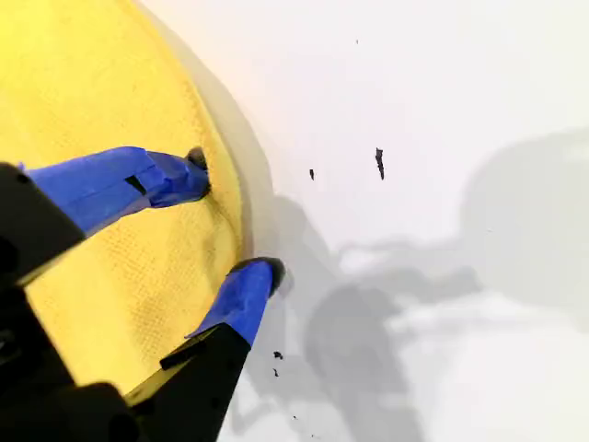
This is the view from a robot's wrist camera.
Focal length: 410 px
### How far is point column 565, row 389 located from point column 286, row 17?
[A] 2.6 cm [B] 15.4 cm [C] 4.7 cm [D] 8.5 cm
B

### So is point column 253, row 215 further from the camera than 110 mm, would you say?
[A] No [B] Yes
B

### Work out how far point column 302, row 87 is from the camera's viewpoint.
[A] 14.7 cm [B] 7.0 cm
A

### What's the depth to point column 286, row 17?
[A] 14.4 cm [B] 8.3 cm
A

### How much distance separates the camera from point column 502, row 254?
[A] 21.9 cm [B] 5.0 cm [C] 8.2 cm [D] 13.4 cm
D

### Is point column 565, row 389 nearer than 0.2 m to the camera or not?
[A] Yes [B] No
A

